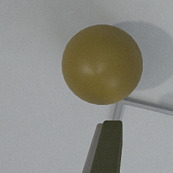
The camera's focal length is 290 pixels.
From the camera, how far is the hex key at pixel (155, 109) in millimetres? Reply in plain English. Depth: 167mm.
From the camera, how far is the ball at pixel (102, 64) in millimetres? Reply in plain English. Depth: 128mm.
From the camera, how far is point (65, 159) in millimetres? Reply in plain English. Depth: 192mm.
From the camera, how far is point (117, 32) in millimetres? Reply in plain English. Depth: 135mm.
